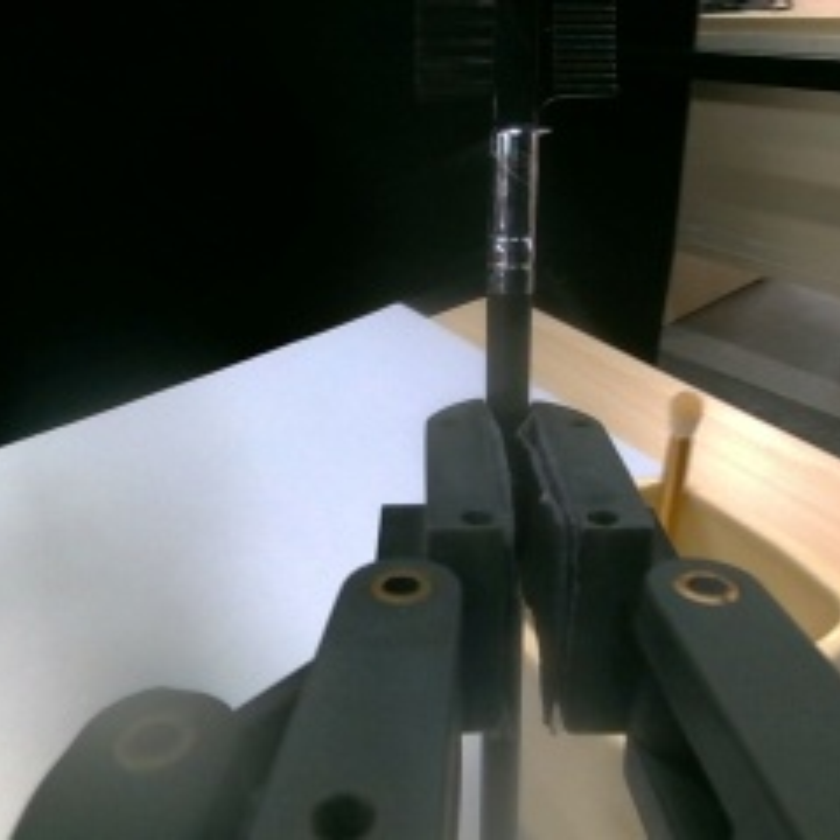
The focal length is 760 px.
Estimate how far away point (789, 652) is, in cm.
6.1
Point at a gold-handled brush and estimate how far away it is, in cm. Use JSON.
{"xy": [684, 411], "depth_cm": 22.8}
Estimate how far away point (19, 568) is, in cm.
41.4
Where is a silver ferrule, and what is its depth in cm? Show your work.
Pixel: (516, 138)
Opposite edges: (510, 293), (518, 128)
Apparent size = √((518 − 510)² + (293 − 128)²) = 165 px
Real size ≈ 2.3 cm
Distance from the camera = focal length × real size / apparent size = 760 × 2.3 / 165 = 10.6 cm
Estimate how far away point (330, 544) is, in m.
0.400
